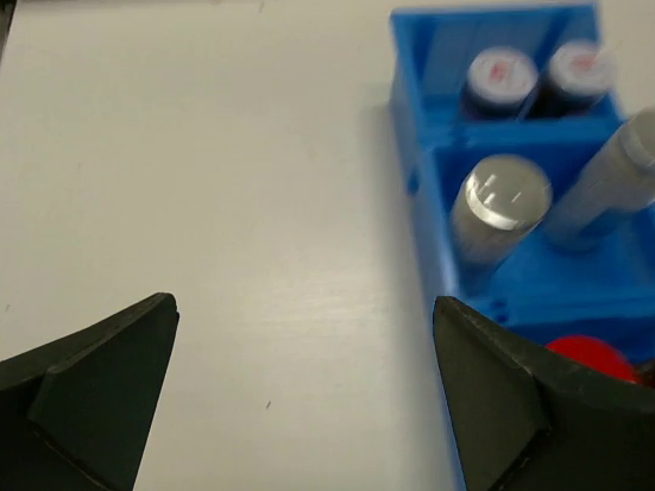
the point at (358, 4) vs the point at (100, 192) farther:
point at (358, 4)
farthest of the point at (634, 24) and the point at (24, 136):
point at (634, 24)
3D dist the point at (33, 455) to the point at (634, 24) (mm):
763
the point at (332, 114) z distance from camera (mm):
538
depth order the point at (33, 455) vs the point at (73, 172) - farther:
point at (73, 172)
